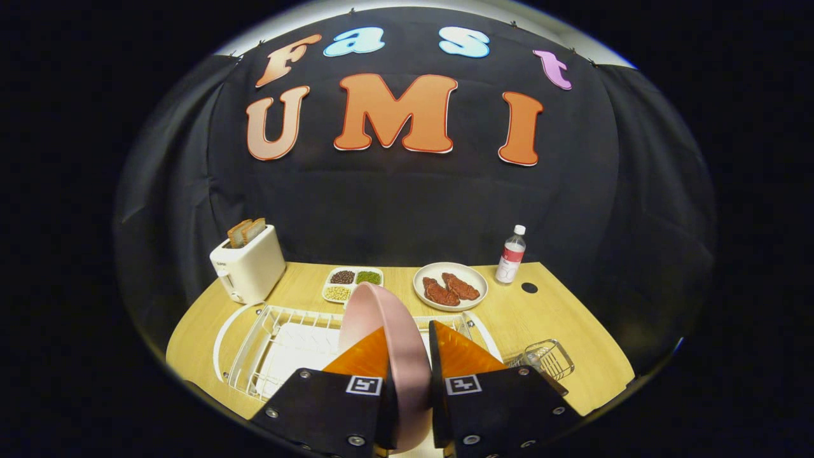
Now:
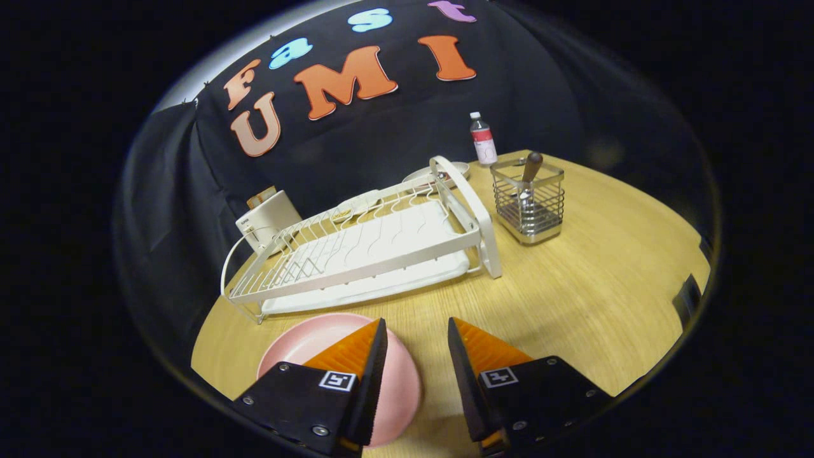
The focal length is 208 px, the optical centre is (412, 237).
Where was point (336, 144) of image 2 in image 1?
[350, 190]
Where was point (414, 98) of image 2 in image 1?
[460, 171]
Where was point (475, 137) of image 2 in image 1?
[507, 254]
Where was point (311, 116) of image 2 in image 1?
[338, 142]
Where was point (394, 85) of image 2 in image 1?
[449, 146]
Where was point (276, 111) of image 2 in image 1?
[301, 115]
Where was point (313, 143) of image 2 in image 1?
[325, 176]
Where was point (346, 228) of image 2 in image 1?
[335, 320]
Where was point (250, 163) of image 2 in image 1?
[248, 162]
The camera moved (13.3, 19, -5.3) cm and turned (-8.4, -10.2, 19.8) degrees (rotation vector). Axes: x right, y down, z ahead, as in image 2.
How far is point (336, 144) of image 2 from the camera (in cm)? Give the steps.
In image 1: (350, 190)
Lens distortion: too large to triangulate
Estimated depth ≈ 64.0 cm
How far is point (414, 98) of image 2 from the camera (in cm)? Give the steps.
In image 1: (460, 171)
Lens distortion: too large to triangulate
Estimated depth ≈ 55.4 cm
